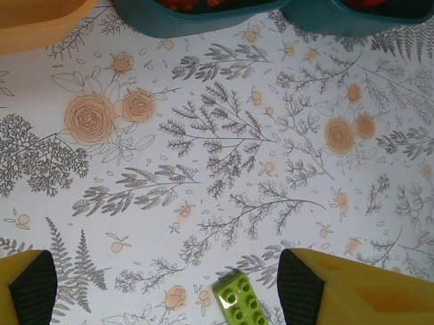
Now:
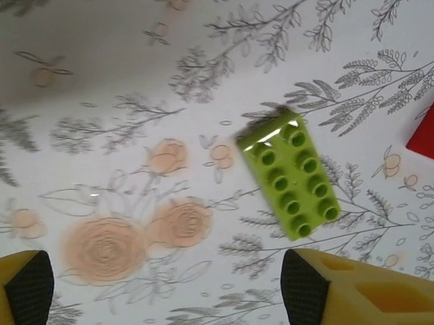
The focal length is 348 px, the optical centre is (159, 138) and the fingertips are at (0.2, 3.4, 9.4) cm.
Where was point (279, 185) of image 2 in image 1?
[238, 316]
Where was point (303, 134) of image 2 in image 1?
[248, 285]
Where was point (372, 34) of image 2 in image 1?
[276, 232]
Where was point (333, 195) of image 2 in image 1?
out of view
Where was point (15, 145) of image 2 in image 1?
[95, 285]
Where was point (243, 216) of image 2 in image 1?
out of view
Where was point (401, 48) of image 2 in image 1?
[291, 239]
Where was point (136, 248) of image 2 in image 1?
out of view
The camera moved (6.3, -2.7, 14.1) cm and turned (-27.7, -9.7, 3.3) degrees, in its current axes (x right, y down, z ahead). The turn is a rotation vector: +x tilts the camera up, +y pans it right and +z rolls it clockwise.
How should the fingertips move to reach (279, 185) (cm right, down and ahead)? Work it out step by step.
Match in image 1: (238, 316)
Lens distortion: small
With the camera's turn undone = (238, 316) rotated by (27.7, 9.7, -3.3) degrees = (296, 132)
Parallax in y = 132 - 185 = -53 px
Pixels from centre = 132 - 138 = -6 px
Depth = (focal length * move down - pixels from centre * move ahead) / parallax = (348 * (-2.7) - (-6) * 14.1) / (-53) = (-939.6 - (-84.6)) / (-53) = -855 / (-53) = 16.1 cm
Right of the camera = (x - centre x) * depth / focal length = (279 - 159) * 16.1 / 348 = 5.6 cm
Down from the camera = (y - centre y) * depth / focal length = (185 - 138) * 16.1 / 348 = 2.2 cm
From the fingertips = (right, down, depth) - fingertips = (5.6, 2.2, 16.1) - (0.2, 3.4, 9.4) = (5.4, -1.2, 6.7) cm
Would the fingertips close on that exact spot? no
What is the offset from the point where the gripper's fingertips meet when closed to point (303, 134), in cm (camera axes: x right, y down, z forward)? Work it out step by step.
Match in image 1: (248, 285)
Lens distortion: small
With the camera's turn undone = (248, 285) rotated by (27.7, 9.7, -3.3) degrees = (309, 105)
Parallax in y = 105 - 134 = -29 px
Pixels from centre = 105 - 138 = -33 px
Depth = (focal length * move down - pixels from centre * move ahead) / parallax = (348 * (-2.7) - (-33) * 14.1) / (-29) = (-939.6 - (-465.3)) / (-29) = -474.3 / (-29) = 16.4 cm
Right of the camera = (x - centre x) * depth / focal length = (303 - 159) * 16.4 / 348 = 6.8 cm
Down from the camera = (y - centre y) * depth / focal length = (134 - 138) * 16.4 / 348 = -0.2 cm
From the fingertips = (right, down, depth) - fingertips = (6.8, -0.2, 16.4) - (0.2, 3.4, 9.4) = (6.6, -3.6, 7.0) cm
Would the fingertips close on that exact spot? no
